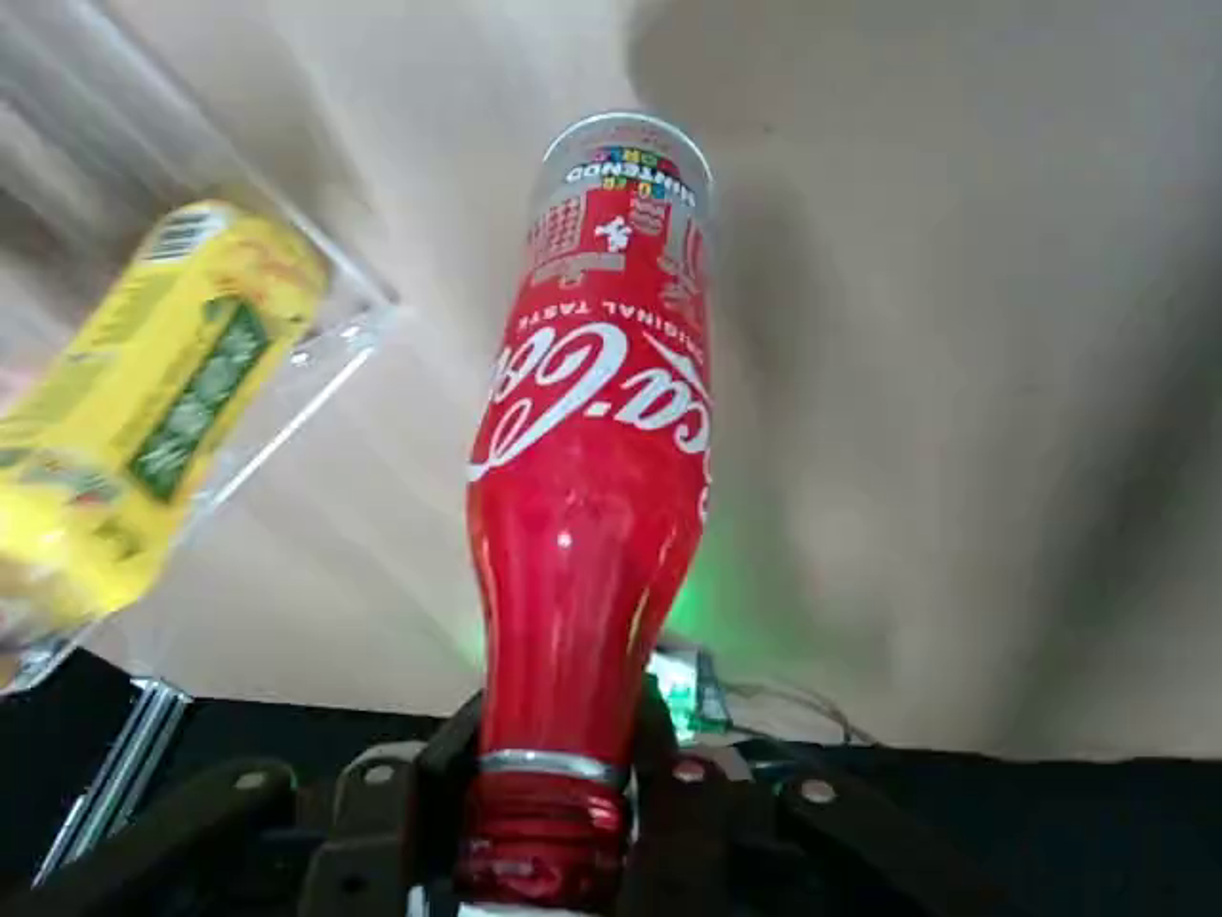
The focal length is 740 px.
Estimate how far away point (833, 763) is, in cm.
74.3
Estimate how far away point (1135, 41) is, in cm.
23.3
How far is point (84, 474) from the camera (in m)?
0.233
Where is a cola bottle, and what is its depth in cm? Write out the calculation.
Pixel: (590, 480)
Endpoints: (467, 496), (702, 526)
Size in the image = √((702 - 467)² + (526 - 496)²) = 237 px
Physical size ≈ 4.7 cm
Depth = focal length · physical size / size in the image = 740 · 4.7 / 237 = 14.7 cm
